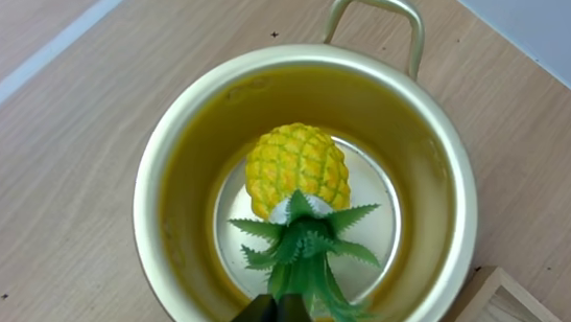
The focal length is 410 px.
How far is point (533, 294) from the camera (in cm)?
26.0
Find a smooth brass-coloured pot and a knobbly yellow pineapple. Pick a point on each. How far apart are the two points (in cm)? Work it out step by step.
Smooth brass-coloured pot: at (148, 222), depth ≈ 18.6 cm
Knobbly yellow pineapple: at (298, 168), depth ≈ 20.6 cm
Gap in the image plane ≈ 7.3 cm
Depth gap = 20.6 − 18.6 = 2.0 cm
Distance = √(gap in the image plane² + depth gap²) = √(7.3² + 2.0²) = 7.6 cm
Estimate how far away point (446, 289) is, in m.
0.19
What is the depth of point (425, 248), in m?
0.22
